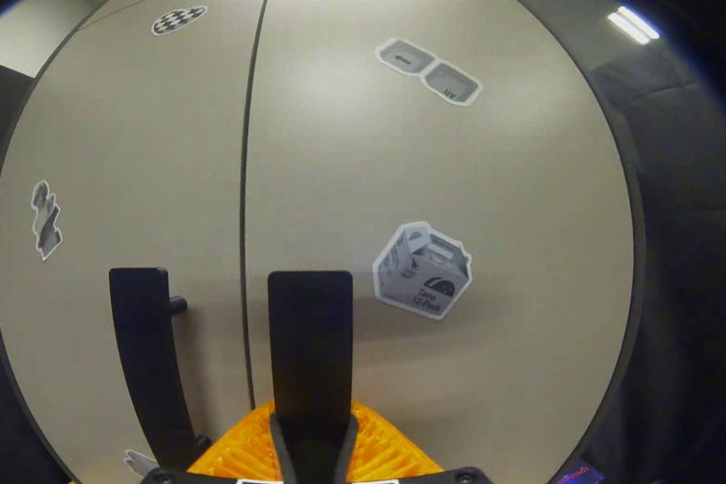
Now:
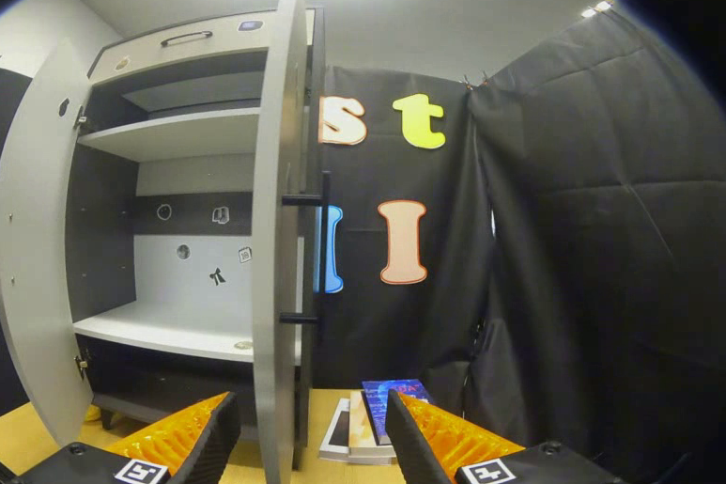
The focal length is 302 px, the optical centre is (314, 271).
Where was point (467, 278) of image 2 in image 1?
hidden
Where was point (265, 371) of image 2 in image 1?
moved
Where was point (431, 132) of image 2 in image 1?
hidden
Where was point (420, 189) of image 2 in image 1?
hidden
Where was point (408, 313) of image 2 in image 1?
hidden
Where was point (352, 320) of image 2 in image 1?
hidden
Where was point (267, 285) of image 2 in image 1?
moved
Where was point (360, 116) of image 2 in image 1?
hidden
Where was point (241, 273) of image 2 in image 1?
hidden
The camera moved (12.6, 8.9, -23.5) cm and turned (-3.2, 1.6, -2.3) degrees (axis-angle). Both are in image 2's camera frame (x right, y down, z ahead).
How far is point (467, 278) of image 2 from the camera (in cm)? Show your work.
Same point in image 1: hidden, so can't triangulate
Depth: about 97.7 cm
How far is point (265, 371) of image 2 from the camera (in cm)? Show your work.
Same point in image 1: it moved, so can't triangulate
Depth: about 19.8 cm
